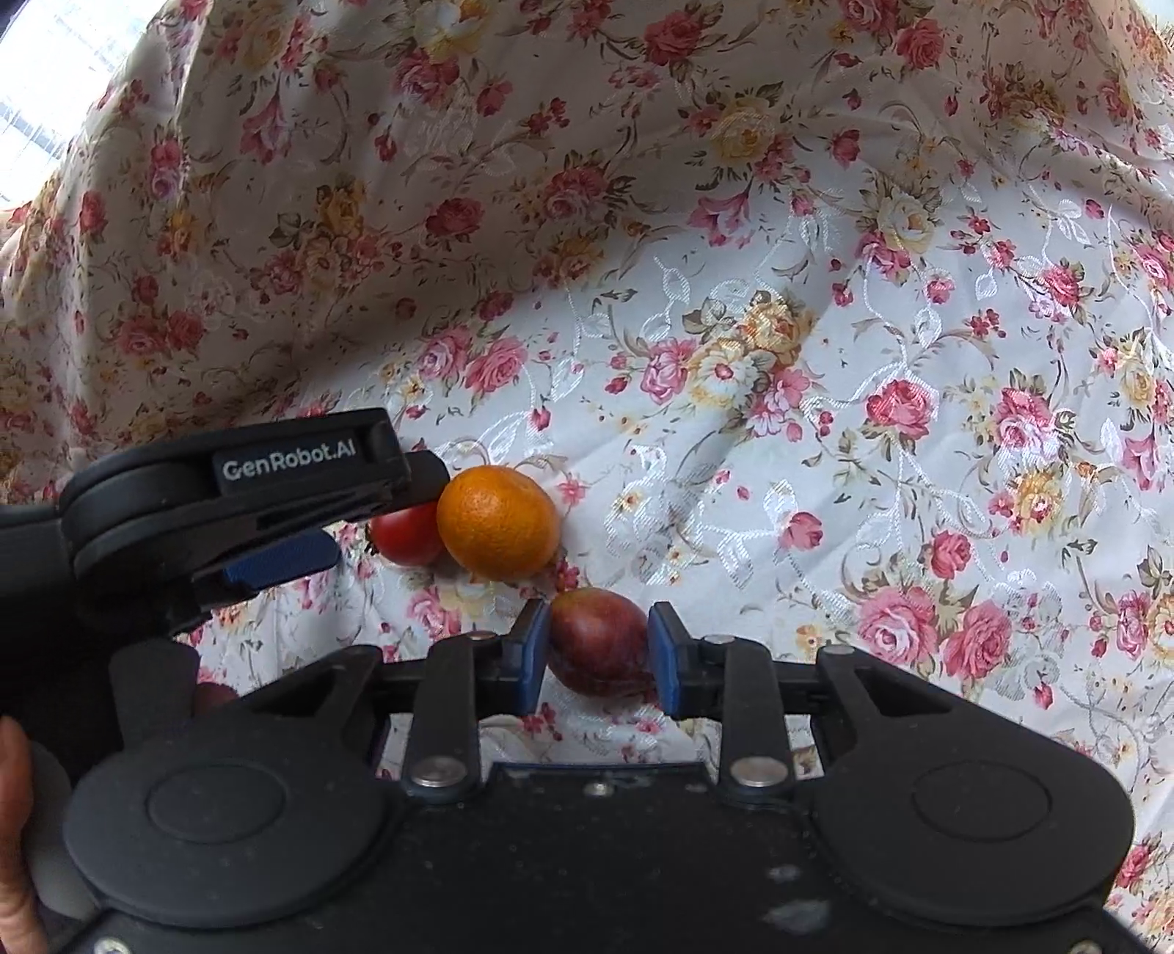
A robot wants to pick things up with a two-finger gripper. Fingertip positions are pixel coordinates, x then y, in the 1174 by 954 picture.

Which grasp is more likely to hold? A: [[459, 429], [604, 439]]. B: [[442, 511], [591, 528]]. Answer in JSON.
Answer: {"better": "B", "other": "misses"}

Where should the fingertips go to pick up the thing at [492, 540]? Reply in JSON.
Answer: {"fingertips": [[479, 604], [542, 454]]}

